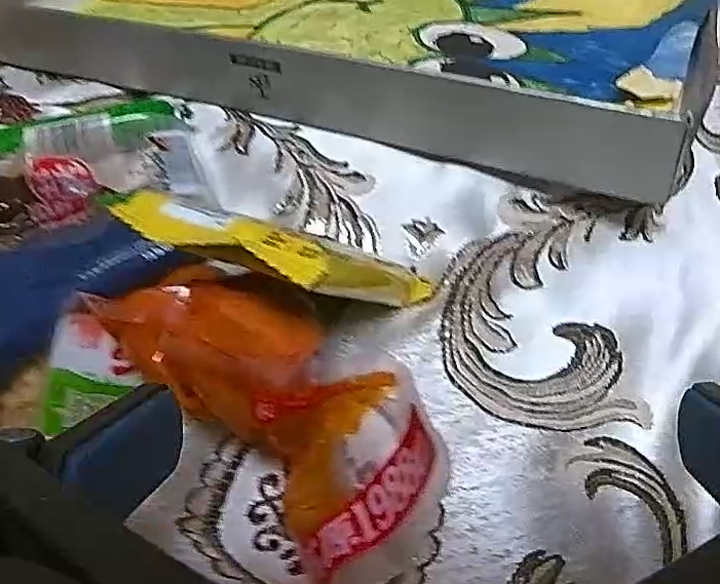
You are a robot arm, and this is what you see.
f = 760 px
the orange-and-white snack bag near (299,391) camera depth	160 mm.
the spot at pixel (623,467) z-depth	204 mm.
viewer distance to the spot at pixel (293,114)	303 mm.
